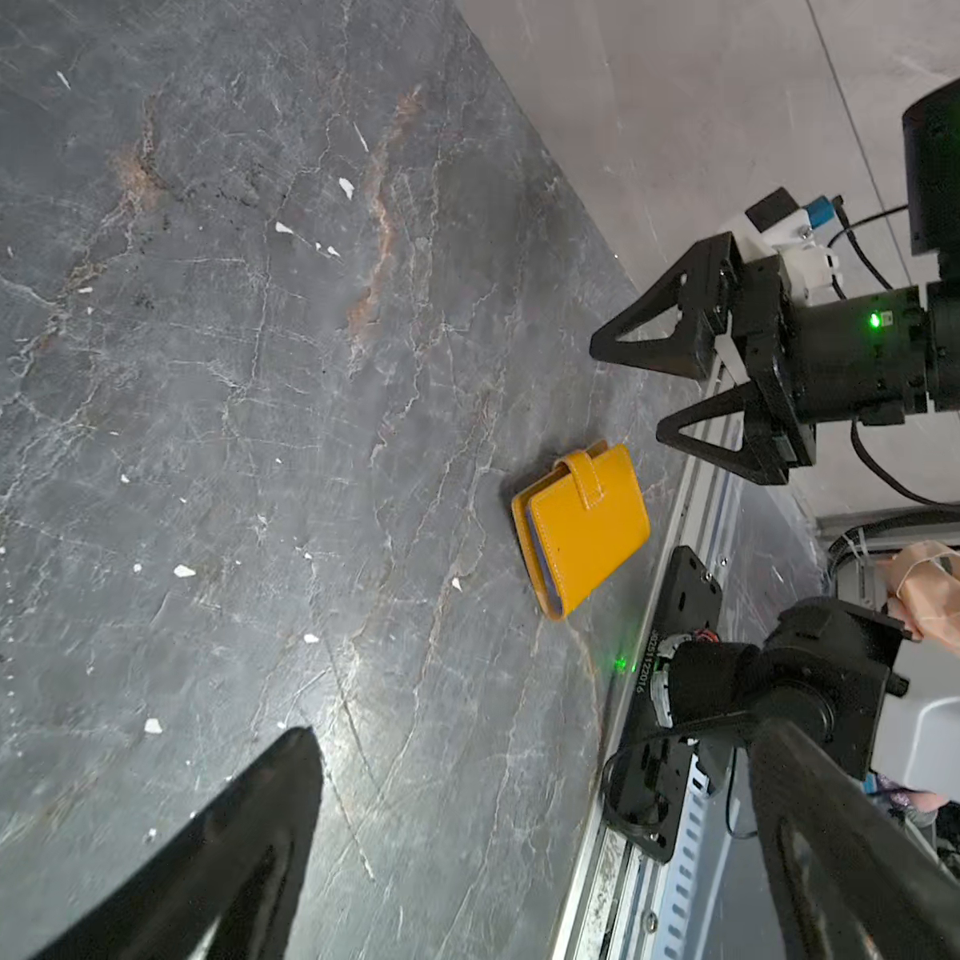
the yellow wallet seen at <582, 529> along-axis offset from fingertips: 0.22m
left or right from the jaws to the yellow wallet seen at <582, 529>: right
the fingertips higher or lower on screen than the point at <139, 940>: higher
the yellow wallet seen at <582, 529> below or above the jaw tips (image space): above
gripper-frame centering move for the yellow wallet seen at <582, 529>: right: 0.03m and down: 0.10m
